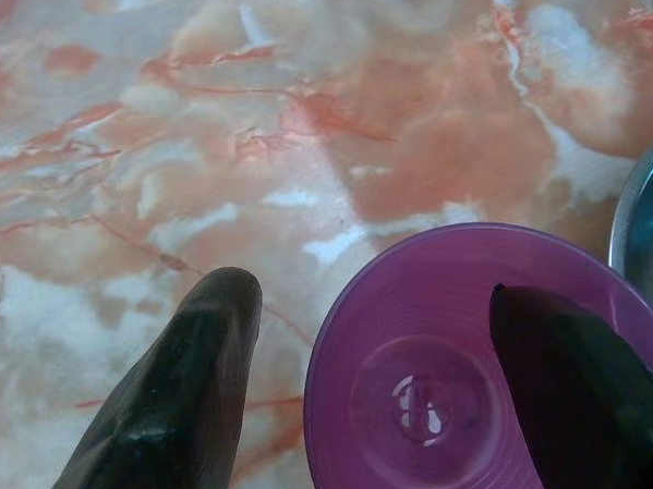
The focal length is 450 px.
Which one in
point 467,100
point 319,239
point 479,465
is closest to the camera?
point 479,465

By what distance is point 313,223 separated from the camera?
0.611ft

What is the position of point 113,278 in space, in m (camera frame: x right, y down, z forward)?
(-0.087, 0.014, 0.180)

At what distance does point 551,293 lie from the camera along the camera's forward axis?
0.086 m

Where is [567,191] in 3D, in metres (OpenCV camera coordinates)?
(0.105, -0.023, 0.188)

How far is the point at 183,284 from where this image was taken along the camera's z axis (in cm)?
17.8

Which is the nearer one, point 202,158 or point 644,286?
point 644,286

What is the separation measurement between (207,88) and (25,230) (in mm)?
103

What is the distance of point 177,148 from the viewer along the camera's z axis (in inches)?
7.98

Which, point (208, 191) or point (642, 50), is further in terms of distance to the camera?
point (642, 50)

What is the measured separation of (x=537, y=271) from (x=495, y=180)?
0.318ft

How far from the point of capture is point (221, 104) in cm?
21.2

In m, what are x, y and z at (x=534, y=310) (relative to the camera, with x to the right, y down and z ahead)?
(0.040, 0.013, 0.082)

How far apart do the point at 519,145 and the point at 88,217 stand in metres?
0.194

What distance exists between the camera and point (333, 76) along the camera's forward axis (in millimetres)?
216

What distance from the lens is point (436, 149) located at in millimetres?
198

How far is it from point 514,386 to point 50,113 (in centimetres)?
23.2

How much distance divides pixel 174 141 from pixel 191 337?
157 millimetres

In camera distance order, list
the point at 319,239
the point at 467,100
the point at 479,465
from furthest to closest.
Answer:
1. the point at 467,100
2. the point at 319,239
3. the point at 479,465

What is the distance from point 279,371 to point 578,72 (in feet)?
0.661

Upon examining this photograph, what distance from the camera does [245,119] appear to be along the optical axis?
208 mm

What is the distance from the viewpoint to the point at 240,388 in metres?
0.083

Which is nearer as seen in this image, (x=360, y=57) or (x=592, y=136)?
(x=592, y=136)
